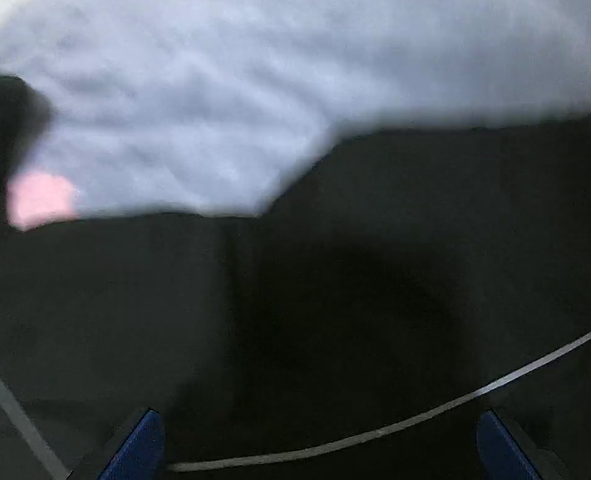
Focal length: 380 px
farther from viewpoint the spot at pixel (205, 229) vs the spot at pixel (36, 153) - the spot at pixel (36, 153)
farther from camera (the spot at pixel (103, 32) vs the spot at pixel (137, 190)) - the spot at pixel (103, 32)
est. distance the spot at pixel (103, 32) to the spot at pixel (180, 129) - 194 mm
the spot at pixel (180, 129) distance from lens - 255 mm
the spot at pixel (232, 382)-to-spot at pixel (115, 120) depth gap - 95 mm
